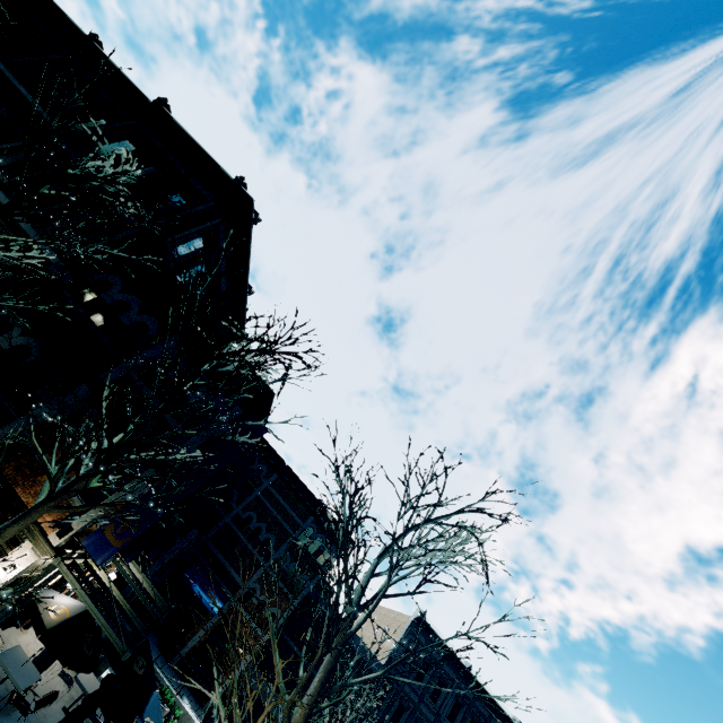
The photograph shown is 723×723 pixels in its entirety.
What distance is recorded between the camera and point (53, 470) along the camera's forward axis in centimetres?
701

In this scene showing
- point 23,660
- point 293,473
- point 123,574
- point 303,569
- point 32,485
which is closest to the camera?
point 32,485

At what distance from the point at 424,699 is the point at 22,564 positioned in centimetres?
2956

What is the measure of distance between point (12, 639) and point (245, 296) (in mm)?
15376

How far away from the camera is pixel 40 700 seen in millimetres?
9734

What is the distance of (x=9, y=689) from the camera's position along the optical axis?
1012cm

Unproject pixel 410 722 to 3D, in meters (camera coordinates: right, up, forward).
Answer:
(3.43, -25.18, 25.22)

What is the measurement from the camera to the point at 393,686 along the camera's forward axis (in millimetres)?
25891

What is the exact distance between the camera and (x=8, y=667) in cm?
924

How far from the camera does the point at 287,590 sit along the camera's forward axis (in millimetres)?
23000

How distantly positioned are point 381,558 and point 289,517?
20959 mm

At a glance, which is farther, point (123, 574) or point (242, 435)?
point (123, 574)

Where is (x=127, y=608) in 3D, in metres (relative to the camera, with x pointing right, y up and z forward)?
(-7.27, -7.65, 11.21)

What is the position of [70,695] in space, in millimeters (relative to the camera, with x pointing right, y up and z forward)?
(-9826, -11276, 12211)

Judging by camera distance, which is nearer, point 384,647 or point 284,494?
point 284,494

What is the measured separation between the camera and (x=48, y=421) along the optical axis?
31.6 feet

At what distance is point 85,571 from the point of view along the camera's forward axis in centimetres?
1338

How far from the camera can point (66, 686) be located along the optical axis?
1234 cm

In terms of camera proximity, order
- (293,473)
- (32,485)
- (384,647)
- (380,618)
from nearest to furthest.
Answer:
(32,485) → (293,473) → (384,647) → (380,618)

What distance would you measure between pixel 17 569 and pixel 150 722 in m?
5.67

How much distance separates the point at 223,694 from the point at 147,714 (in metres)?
16.9

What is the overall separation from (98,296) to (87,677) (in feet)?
41.2

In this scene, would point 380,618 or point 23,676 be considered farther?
point 380,618
